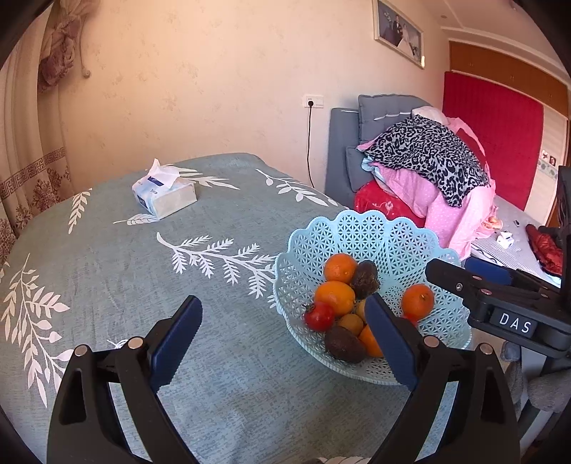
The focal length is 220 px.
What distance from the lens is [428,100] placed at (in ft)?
6.700

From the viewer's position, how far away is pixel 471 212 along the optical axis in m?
0.832

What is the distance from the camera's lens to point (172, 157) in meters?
1.007

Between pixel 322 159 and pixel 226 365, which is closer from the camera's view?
pixel 226 365

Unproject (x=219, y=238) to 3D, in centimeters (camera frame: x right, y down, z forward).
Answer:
(-9.5, 0.4, 31.8)

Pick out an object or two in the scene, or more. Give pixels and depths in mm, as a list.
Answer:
- teal leaf-print tablecloth (107, 286): 222 mm
- red tomato (318, 317): 178 mm
- light blue lattice fruit basket (375, 235): 272 mm
- tissue box (164, 194): 340 mm

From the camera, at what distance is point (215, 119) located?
1.035 metres

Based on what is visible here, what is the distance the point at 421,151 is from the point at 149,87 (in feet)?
5.110

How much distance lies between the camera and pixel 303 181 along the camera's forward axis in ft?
5.225

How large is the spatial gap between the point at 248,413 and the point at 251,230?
0.838 feet

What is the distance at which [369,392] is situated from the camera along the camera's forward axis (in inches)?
5.63

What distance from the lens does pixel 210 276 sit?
25.7cm

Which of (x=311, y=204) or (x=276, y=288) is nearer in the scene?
(x=276, y=288)

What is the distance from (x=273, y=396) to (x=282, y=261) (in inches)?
5.00

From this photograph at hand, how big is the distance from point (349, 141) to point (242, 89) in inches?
33.33

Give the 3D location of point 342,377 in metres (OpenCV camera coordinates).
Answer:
(0.052, 0.124, 0.158)

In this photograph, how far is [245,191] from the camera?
44.0 centimetres
